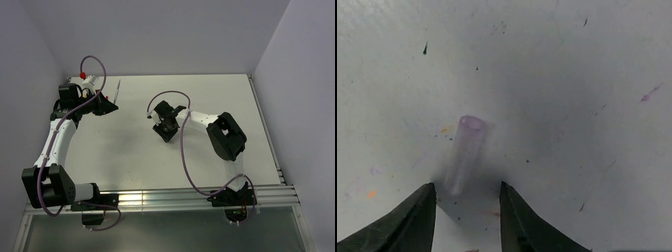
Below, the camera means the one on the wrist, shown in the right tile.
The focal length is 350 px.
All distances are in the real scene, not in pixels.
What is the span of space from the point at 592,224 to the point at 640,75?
6.9 cm

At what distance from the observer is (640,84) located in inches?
5.07

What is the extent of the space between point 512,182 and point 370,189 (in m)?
0.06

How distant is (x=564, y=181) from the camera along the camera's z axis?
147mm

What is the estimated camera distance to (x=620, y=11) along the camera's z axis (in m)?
0.12

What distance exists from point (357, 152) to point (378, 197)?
0.078 ft

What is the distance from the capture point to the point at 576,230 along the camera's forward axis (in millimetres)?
160

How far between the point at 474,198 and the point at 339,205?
2.44 inches

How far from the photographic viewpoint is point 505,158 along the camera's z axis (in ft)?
0.47

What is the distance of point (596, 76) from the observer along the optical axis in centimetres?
12.7

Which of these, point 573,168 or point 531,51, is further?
point 573,168

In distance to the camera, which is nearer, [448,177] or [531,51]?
[531,51]

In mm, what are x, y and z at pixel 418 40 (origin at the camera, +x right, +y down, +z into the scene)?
(-29, -29, 120)

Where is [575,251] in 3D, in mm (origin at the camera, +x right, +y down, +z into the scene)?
(16, 29, 80)

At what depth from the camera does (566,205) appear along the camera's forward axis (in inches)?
6.03

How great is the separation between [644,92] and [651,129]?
16 mm

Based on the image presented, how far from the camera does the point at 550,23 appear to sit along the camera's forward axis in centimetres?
11.8

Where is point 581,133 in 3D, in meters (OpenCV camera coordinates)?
(0.029, 0.003, 0.137)

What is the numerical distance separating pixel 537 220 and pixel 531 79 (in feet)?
0.17

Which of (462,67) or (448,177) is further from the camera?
(448,177)

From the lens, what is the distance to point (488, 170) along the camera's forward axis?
144mm
